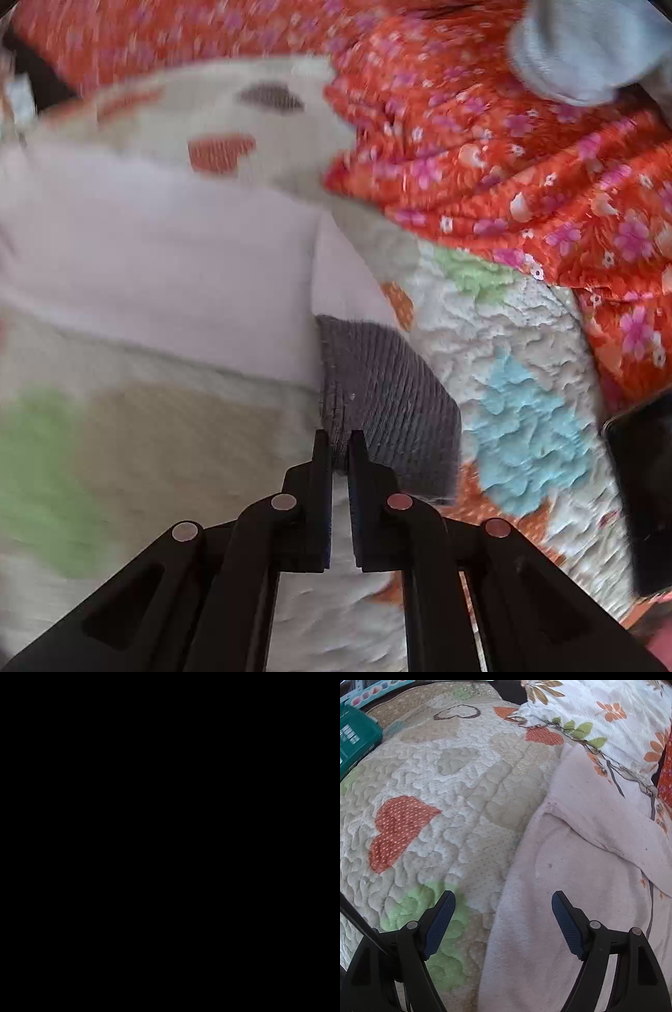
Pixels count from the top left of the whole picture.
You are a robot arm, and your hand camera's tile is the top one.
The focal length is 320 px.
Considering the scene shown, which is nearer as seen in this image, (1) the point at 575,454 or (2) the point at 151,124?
(1) the point at 575,454

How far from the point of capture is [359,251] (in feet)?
0.612

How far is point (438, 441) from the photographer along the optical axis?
0.414 feet

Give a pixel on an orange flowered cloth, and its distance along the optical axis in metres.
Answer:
(571, 155), 0.152 metres

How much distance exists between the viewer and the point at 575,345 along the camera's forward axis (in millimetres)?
174

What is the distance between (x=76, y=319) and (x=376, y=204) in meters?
0.204

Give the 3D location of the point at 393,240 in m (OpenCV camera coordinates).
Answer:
(0.036, -0.061, 0.195)

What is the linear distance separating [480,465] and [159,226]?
22.9cm

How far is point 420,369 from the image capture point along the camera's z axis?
13.7 centimetres

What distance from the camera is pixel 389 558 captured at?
60mm

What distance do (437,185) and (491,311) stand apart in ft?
0.340

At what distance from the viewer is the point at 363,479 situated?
0.280ft

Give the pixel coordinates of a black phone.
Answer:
[659, 486]

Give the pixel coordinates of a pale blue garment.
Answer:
(593, 46)

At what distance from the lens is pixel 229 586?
0.045 metres

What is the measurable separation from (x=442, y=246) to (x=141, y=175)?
0.744ft

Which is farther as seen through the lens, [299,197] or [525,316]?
[299,197]

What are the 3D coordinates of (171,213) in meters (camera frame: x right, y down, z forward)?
(-0.108, -0.082, 0.178)

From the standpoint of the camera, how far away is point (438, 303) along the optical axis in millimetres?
176

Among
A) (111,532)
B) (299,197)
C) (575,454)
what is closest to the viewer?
(111,532)
